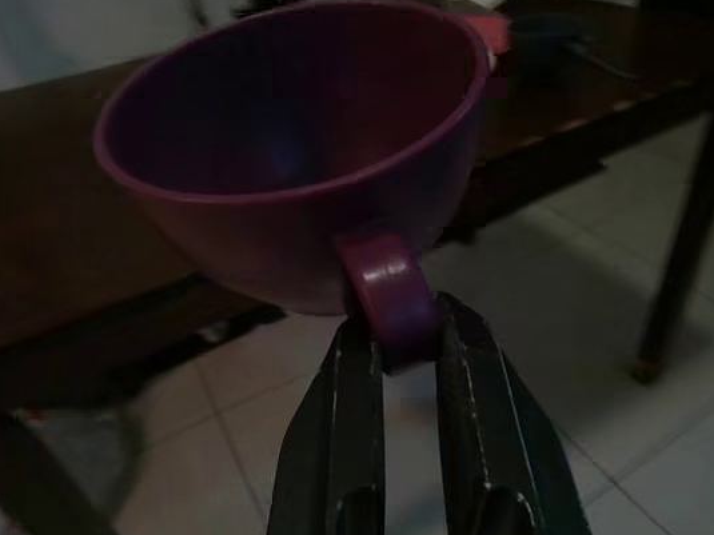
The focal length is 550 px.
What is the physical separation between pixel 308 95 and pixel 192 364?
40.88 inches

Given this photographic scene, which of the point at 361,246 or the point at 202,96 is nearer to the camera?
the point at 361,246

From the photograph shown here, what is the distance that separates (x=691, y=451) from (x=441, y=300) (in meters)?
1.006

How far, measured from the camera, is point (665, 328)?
914 millimetres

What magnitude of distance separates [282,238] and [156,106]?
0.068 metres

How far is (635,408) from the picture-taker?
3.154 ft

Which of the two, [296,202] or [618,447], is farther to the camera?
[618,447]

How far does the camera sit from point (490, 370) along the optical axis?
8.3 cm

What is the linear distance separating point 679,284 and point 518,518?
36.50 inches

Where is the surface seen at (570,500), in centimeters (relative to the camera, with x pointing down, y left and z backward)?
(2.9, -2.7, -6.8)

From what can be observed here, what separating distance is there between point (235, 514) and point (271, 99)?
33.98 inches

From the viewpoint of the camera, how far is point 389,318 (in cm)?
8.9

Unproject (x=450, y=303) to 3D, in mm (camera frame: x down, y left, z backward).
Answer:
(6, -16, -96)

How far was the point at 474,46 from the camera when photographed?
0.390 ft

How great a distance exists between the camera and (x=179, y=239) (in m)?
0.111

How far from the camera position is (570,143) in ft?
1.641

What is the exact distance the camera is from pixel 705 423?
930 millimetres

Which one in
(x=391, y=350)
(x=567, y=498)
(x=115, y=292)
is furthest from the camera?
(x=115, y=292)

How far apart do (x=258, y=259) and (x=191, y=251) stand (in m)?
0.017

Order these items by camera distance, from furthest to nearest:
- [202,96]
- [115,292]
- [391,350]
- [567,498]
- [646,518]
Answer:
[646,518], [115,292], [202,96], [391,350], [567,498]

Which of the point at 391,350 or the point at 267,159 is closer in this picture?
the point at 391,350

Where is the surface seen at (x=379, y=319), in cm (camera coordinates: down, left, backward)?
(0.8, -0.4, -8.9)

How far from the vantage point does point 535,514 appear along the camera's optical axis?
0.065 m
